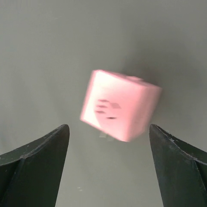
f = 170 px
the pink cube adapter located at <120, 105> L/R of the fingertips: right
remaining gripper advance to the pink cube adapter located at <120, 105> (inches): 1.0
